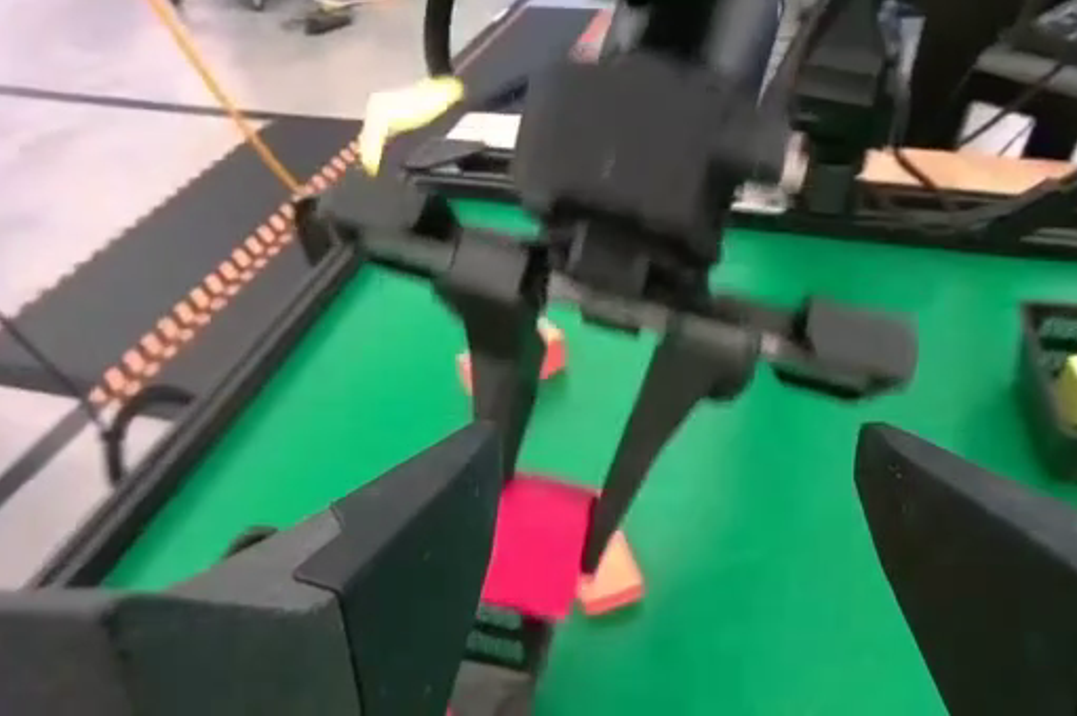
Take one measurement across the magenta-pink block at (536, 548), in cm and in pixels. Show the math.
Physical size ≈ 4.0 cm
Edge pixels: (524, 611), (551, 481)
Size in the image = √((551 − 524)² + (611 − 481)²) = 133 px
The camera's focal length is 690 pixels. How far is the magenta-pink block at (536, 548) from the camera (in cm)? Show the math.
Depth = focal length × physical size ÷ size in the image = 690 × 4.0 ÷ 133 = 20.8 cm
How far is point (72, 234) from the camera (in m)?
2.180
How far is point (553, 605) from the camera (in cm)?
20.8
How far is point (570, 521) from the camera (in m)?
0.208
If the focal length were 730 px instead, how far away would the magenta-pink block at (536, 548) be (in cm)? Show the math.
Depth = focal length × physical size ÷ size in the image = 730 × 4.0 ÷ 133 = 22.0 cm
